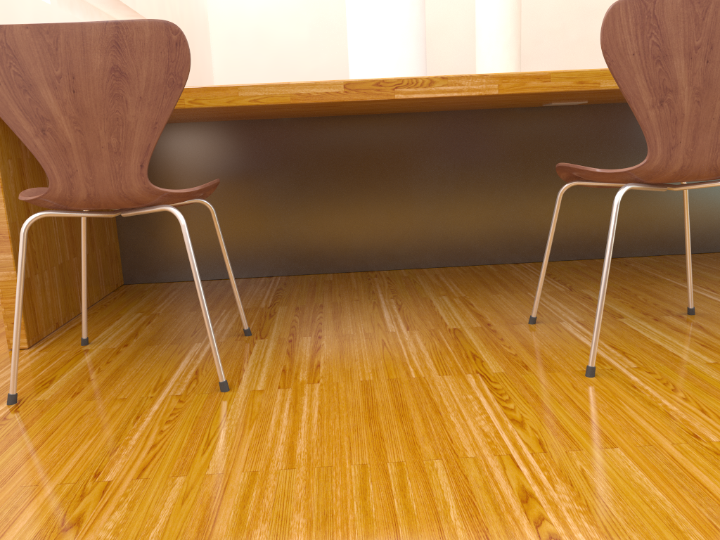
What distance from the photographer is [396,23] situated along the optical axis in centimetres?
320

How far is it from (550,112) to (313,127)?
2.74 ft

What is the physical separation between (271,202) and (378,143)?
43 centimetres

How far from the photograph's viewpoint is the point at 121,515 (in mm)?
814

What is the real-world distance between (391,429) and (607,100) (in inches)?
56.5

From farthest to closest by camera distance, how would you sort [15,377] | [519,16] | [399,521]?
[519,16]
[15,377]
[399,521]

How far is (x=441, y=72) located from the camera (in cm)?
752

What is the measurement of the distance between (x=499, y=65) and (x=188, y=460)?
5603 mm

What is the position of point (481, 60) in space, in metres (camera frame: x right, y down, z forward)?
(1.16, -1.99, 5.94)

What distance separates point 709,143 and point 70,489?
122 cm

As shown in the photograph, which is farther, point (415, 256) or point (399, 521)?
point (415, 256)

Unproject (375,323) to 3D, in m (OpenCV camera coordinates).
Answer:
(0.04, 0.14, 1.62)

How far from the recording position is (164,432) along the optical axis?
3.45ft

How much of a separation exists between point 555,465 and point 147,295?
1545 millimetres

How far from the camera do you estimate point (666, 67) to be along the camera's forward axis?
1105 millimetres

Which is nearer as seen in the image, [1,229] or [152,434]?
[152,434]

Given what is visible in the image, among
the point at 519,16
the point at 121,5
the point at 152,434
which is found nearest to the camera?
the point at 152,434

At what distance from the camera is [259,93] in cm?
145

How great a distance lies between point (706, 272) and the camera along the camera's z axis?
202 centimetres

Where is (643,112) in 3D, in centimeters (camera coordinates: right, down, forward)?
(52, -29, 114)

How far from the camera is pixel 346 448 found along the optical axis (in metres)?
0.97

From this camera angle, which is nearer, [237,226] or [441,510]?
[441,510]

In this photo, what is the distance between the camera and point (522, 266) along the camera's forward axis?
2.25 m
